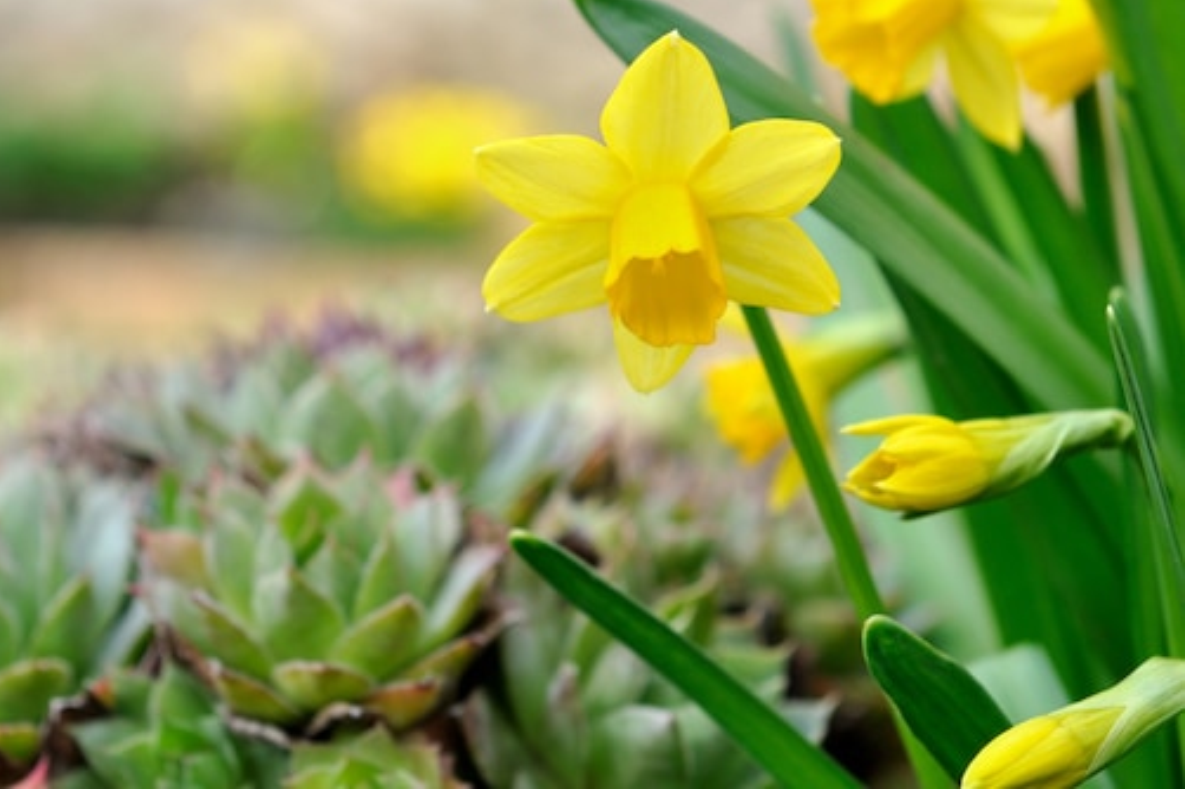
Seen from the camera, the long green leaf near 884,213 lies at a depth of 0.397 meters.
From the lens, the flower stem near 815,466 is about 0.381 meters away.
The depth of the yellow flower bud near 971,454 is 0.365 meters.
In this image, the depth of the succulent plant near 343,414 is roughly 0.505 meters.
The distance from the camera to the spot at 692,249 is 0.358 meters.
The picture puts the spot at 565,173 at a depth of 0.364 meters.
